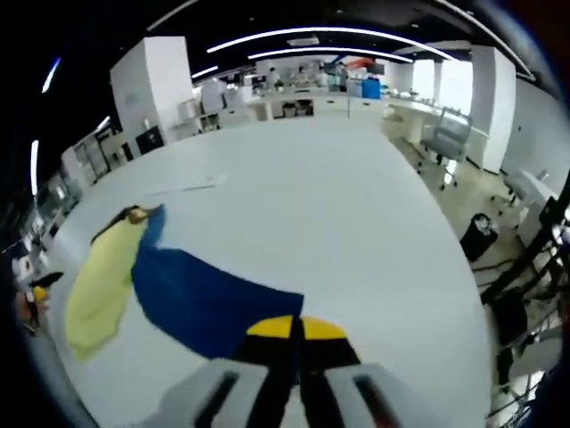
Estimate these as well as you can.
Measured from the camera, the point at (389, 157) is 428 millimetres away.
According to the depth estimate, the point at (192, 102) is 1855 millimetres from the camera.
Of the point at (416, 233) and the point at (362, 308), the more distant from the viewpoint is the point at (416, 233).
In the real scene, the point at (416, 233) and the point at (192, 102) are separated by 2844 millimetres, point to point.
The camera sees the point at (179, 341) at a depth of 151 millimetres.
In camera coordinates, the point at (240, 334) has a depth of 148 millimetres.
